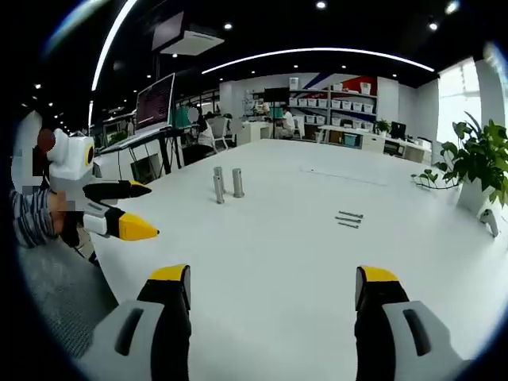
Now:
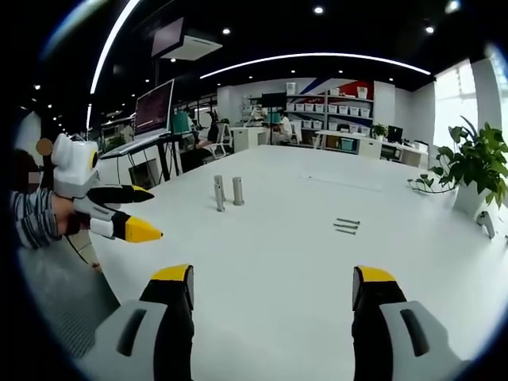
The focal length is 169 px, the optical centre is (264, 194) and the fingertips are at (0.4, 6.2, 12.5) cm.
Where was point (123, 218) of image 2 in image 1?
[117, 215]
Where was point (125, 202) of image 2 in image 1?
[122, 197]
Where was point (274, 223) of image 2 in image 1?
[274, 216]
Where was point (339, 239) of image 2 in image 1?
[342, 233]
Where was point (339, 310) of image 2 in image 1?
[341, 307]
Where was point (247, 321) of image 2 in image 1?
[245, 318]
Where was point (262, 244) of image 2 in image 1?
[261, 237]
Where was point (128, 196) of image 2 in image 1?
[125, 191]
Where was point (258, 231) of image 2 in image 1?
[258, 224]
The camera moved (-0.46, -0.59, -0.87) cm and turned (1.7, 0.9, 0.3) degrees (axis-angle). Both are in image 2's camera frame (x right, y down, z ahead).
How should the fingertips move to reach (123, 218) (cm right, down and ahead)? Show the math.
Same point in image 1: (117, 215)
Lens distortion: too large to triangulate
Depth by eye ≈ 14.2 cm
Right of the camera ≈ -16.2 cm
Down from the camera ≈ 2.8 cm
Offset = (right, down, depth) − fingertips = (-16.2, 2.8, 14.2) − (0.4, 6.2, 12.5) = (-16.6, -3.4, 1.7) cm
Between the fingers? no
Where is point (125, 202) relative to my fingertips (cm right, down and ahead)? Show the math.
Same point in image 1: (122, 197)
Lens distortion: too large to triangulate
Depth by eye ≈ 21.4 cm
Right of the camera ≈ -23.4 cm
Down from the camera ≈ 1.3 cm
Offset = (right, down, depth) − fingertips = (-23.4, 1.3, 21.4) − (0.4, 6.2, 12.5) = (-23.8, -4.9, 8.9) cm
Between the fingers? no
